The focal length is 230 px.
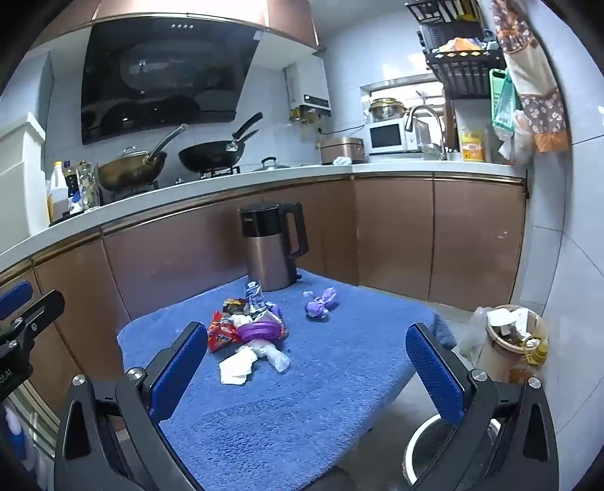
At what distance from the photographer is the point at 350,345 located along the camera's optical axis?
1.339 ft

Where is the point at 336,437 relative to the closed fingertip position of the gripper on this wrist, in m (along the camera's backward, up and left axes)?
(-0.100, -0.193, -0.037)

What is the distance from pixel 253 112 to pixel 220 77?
17.37 inches

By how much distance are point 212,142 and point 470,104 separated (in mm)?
1523

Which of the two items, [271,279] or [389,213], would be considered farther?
[389,213]

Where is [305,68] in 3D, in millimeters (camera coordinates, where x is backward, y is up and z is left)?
(-1331, 1411, 12)

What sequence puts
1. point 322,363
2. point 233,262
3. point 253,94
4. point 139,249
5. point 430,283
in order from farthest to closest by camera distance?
point 253,94 > point 430,283 > point 233,262 > point 139,249 > point 322,363

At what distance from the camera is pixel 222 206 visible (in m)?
0.71

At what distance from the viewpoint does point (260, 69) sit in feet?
4.09

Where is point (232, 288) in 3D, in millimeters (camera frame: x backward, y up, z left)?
(-697, -98, 231)

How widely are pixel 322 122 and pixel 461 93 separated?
1149 mm

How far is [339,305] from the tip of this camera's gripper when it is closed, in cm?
43.5

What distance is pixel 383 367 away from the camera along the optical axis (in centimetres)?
33.9

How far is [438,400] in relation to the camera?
68 millimetres

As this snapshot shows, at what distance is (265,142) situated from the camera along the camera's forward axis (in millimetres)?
1427

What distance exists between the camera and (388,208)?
1126 millimetres

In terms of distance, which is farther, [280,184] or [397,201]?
[397,201]

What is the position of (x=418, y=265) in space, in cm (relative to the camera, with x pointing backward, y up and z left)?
(-110.3, -4.4, -57.6)

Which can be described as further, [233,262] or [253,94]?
[253,94]

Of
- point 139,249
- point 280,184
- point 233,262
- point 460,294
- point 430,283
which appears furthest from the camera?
point 430,283

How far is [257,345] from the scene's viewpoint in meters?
0.39

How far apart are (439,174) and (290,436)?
1080mm

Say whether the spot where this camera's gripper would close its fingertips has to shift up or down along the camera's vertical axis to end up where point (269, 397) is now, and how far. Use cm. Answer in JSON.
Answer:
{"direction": "down", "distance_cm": 17.8}

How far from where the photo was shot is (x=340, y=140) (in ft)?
4.72

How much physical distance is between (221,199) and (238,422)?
2.090 ft

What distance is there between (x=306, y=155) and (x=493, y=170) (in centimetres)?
133.9

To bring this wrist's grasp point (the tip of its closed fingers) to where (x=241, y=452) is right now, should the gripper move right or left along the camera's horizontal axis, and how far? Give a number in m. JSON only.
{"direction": "left", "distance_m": 0.084}
